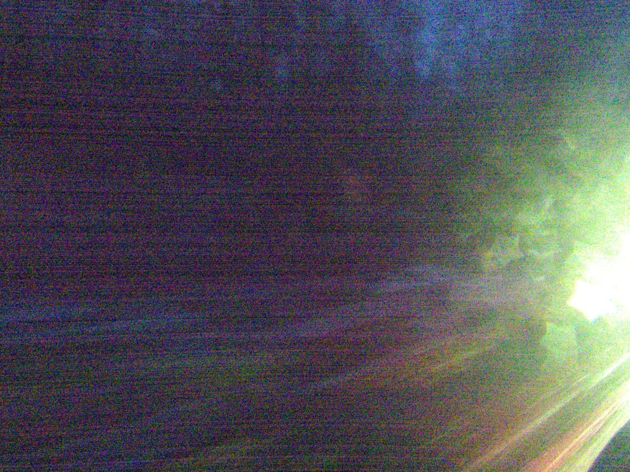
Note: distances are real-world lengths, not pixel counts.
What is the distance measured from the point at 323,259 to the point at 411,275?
1889 mm

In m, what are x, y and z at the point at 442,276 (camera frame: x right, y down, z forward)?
(2.70, 0.82, 8.23)

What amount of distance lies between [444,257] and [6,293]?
9106mm

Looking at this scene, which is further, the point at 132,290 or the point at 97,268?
the point at 97,268

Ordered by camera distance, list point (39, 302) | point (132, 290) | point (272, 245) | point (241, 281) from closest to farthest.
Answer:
1. point (39, 302)
2. point (132, 290)
3. point (241, 281)
4. point (272, 245)

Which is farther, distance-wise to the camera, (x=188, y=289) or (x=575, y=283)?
(x=575, y=283)

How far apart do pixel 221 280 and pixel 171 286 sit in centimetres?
90

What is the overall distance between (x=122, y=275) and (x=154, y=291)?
0.84 metres

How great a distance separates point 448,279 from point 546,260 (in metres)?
3.61

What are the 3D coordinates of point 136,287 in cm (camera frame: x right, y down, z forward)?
(-224, 62, 493)

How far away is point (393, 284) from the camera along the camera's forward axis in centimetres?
710

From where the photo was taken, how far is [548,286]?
738 centimetres

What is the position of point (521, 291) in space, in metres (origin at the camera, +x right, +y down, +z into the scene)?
(3.87, 0.99, 7.24)

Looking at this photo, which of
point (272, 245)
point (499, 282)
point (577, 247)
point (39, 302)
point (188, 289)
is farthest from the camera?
point (577, 247)

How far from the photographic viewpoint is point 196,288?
5.38 meters

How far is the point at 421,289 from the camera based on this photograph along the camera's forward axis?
688 cm

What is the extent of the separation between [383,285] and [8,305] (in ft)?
17.4

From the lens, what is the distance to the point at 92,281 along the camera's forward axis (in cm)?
502

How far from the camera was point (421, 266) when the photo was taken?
9.04 meters

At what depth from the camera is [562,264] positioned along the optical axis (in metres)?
9.33

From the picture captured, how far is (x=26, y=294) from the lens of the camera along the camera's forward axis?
4.15 meters

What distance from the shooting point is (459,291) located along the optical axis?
713 cm

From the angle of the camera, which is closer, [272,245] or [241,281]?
[241,281]
